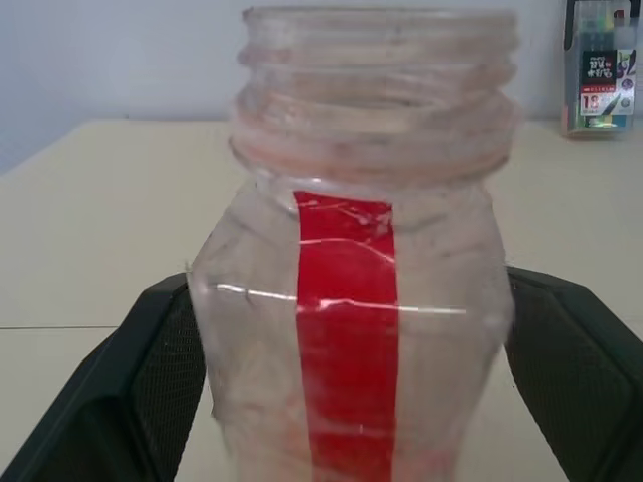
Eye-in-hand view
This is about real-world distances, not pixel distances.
Between the spot at 564,132 and the spot at 594,36, the distance is 4.3 inches.
From the camera's viewpoint, the farther of the spot at 545,391 and the spot at 564,132 is the spot at 564,132.
The distance of the spot at 545,391 from the spot at 570,122 is about 20.1 inches.
In this photo, of the spot at 570,122 and the spot at 552,340, the more distant one is the spot at 570,122.
